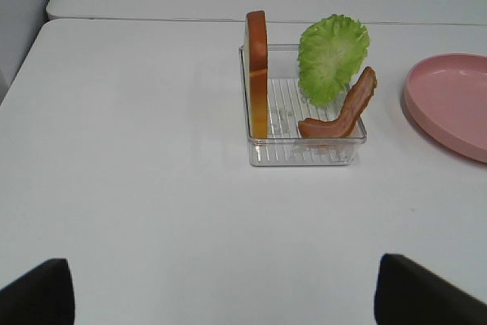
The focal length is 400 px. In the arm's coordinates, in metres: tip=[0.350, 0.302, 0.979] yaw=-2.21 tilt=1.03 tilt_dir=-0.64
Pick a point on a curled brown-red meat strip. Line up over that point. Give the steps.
Curled brown-red meat strip: pixel (344, 110)
Spot straight below the gripper: below the image
Gap right in the image ≈ 0.156 m
Gap up in the image ≈ 0.327 m
Image right, in the arm's axes = (cos(yaw), sin(yaw)) = (cos(-2.21), sin(-2.21)) = (-0.597, -0.803)
Image up, in the arm's axes = (-sin(yaw), cos(yaw)) = (0.803, -0.597)
Move = gap right · image right + gap up · image up = 0.156 · (-0.597, -0.803) + 0.327 · (0.803, -0.597) = (0.169, -0.320) m
Goal = tip + move = (0.350, 0.302) + (0.169, -0.320) = (0.519, -0.018) m
Distance to move = √(0.169² + (-0.320)²) = 0.362 m
Lined up already (within 0.02 m)? 0.362 ≥ 0.02, so no
